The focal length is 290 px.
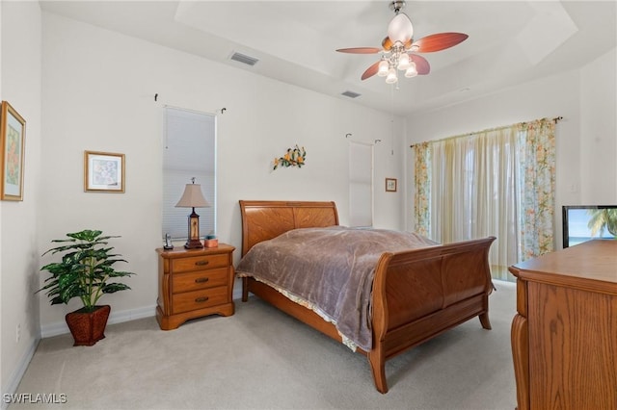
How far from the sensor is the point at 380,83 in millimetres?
4715

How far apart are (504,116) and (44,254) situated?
6.08 m

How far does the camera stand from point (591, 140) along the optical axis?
3715 millimetres

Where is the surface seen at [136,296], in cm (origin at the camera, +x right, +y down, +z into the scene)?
(-186, 100, 316)

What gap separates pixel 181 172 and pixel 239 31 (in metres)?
1.75

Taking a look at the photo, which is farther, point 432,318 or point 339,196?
point 339,196

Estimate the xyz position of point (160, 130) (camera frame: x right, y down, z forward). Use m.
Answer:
(-1.69, -0.85, 3.33)

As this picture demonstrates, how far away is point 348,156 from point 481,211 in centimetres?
234

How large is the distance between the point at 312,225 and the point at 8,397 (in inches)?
133

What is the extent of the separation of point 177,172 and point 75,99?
115 cm

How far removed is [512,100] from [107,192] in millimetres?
5592

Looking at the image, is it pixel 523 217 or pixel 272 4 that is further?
pixel 523 217

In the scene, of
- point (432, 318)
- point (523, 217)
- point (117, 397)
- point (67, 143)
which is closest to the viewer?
point (117, 397)

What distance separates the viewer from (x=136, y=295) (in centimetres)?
316

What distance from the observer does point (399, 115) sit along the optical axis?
19.5 feet

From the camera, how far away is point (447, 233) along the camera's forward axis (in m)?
5.18

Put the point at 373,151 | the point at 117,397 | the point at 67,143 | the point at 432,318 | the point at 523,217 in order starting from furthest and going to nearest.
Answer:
the point at 373,151
the point at 523,217
the point at 67,143
the point at 432,318
the point at 117,397

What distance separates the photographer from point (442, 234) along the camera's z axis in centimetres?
527

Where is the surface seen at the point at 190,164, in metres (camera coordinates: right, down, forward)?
(-1.43, -0.50, 3.54)

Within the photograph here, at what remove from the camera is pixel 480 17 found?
3426mm

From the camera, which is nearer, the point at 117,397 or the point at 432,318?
the point at 117,397

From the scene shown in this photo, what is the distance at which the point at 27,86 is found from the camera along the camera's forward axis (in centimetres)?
231

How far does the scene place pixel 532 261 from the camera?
1226mm
